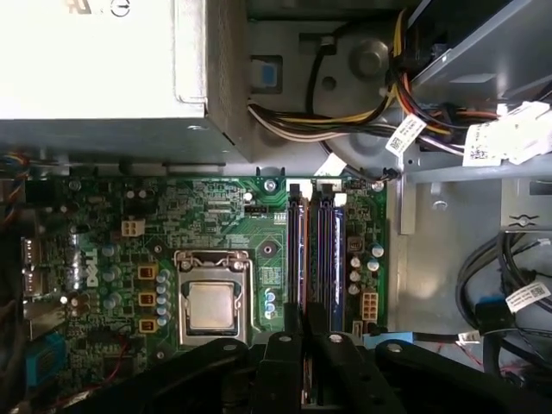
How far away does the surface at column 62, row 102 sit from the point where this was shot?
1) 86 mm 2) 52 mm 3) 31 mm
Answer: 1
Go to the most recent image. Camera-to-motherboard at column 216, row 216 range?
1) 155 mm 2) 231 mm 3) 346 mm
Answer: 2
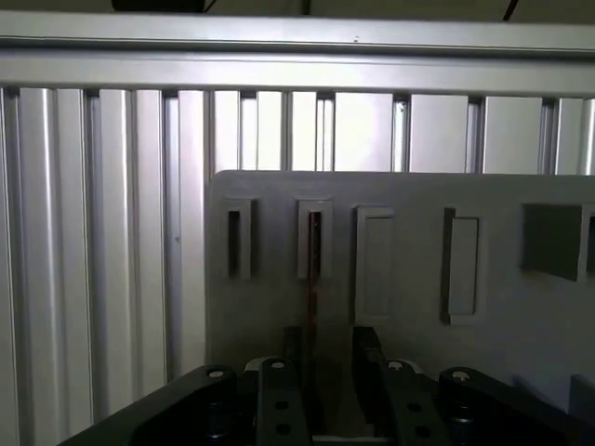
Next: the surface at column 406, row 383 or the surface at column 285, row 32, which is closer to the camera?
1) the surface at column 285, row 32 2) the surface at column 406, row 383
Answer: 2
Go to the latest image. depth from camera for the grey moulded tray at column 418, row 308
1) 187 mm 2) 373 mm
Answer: 1
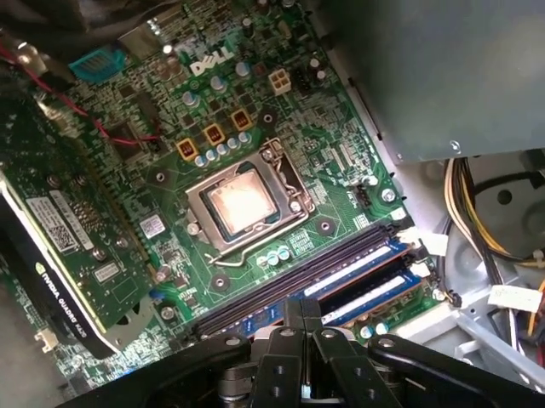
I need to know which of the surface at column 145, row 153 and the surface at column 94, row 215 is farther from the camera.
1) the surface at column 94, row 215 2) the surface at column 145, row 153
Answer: 2
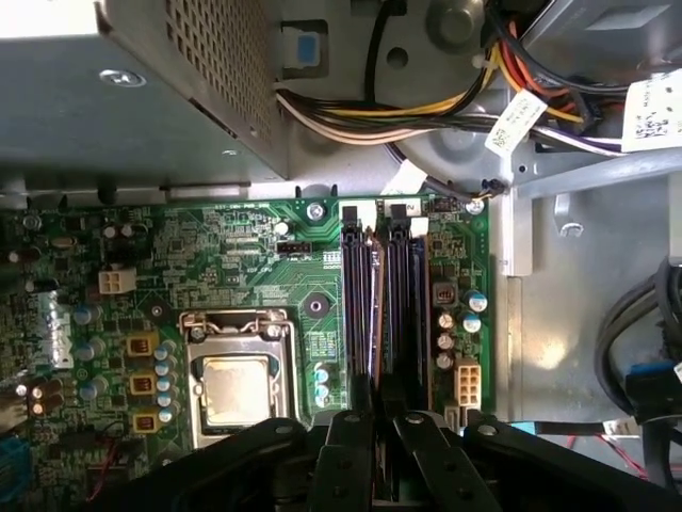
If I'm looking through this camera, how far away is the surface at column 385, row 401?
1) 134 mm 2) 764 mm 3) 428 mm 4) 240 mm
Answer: 1
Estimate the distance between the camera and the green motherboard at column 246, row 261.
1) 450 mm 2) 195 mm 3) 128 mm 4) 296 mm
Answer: 2
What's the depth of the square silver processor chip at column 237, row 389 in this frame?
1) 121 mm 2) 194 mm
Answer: 2
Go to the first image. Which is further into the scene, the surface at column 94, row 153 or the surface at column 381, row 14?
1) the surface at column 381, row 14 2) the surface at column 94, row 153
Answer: 1
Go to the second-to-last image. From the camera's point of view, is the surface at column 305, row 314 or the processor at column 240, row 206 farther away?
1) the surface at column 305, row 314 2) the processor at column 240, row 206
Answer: 2
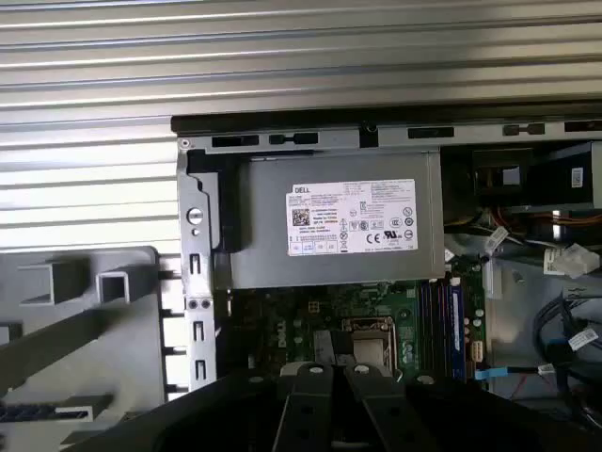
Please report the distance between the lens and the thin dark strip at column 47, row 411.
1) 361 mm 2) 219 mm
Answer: 1
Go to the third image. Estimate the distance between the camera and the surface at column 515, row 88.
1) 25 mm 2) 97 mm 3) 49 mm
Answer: 2
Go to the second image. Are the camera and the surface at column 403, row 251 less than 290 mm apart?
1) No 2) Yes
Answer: 2
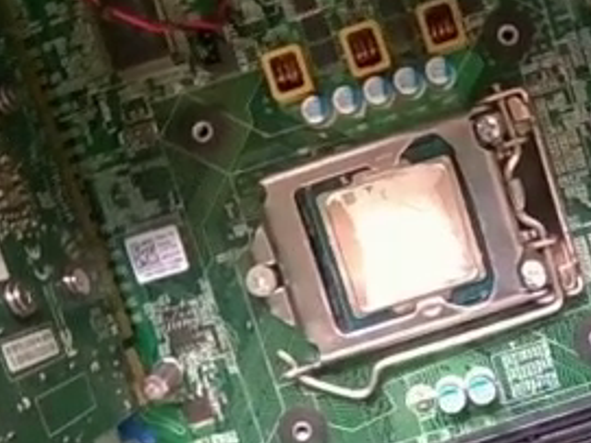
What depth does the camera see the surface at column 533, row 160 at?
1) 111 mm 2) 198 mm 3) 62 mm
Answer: 2
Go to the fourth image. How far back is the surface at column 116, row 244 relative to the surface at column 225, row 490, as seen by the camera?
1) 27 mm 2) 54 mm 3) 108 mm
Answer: 3
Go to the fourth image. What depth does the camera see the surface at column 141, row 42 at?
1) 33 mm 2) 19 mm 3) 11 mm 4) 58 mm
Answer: 4
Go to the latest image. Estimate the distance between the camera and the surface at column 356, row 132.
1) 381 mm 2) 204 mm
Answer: 2
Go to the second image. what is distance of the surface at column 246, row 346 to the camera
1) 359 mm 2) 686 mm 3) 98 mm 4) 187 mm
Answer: 4
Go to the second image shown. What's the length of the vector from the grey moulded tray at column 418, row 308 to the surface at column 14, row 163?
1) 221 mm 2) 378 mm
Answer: 1
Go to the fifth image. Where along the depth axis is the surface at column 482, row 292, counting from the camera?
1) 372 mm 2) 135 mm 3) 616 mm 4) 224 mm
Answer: 1
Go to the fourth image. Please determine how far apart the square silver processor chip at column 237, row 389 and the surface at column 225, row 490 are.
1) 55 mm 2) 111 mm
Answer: 2
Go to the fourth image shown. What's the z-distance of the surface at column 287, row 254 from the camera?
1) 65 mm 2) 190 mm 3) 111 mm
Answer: 2
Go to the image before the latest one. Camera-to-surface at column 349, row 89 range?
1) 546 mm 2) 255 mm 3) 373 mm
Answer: 3
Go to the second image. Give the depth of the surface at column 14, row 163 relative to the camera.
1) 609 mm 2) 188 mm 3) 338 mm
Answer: 2
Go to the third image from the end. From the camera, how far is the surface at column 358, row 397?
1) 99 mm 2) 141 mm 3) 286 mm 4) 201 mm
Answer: 2
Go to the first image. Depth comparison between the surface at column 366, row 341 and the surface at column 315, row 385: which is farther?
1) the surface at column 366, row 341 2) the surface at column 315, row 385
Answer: 1
